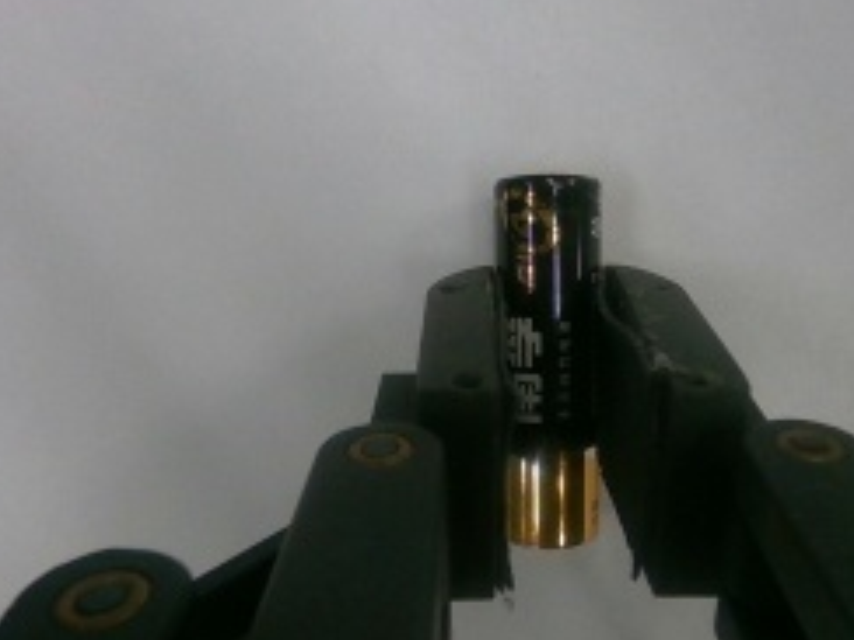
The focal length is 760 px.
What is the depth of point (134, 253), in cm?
11.4
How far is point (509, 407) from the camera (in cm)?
8.2
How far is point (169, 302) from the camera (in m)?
0.114
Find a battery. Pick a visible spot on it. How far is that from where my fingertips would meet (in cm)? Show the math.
Where the fingertips would meet: pixel (552, 393), depth ≈ 11.2 cm
Battery: pixel (551, 351), depth ≈ 8.7 cm
Ahead = object depth - fingertip depth = 8.7 - 11.2 = -2.5 cm
Right of the fingertips ≈ -0.2 cm
Down from the fingertips ≈ -0.6 cm
Distance = √(ahead² + right² + down²) = √((-2.5)² + (-0.2)² + (-0.6)²) = 2.6 cm
